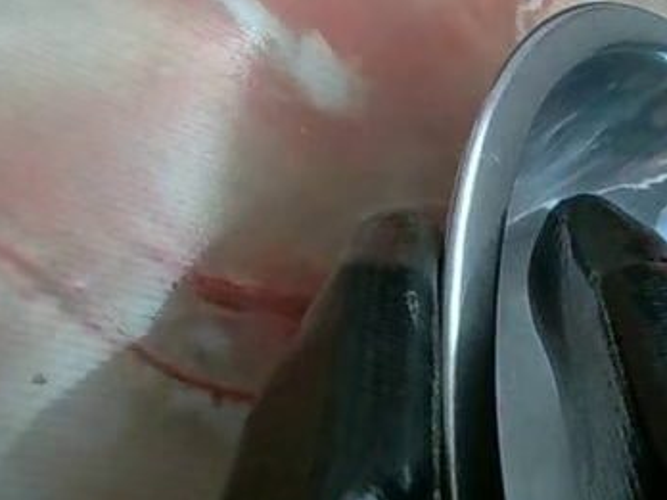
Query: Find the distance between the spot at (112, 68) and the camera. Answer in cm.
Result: It's 11.9 cm away.
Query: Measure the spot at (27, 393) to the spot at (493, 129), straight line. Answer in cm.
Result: Close to 6.7 cm.
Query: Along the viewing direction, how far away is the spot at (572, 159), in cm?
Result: About 14.5 cm from the camera.
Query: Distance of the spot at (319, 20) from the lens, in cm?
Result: About 15.0 cm from the camera.
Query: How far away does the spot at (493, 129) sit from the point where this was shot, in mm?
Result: Approximately 106 mm.
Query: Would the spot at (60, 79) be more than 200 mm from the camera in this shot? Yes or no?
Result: No
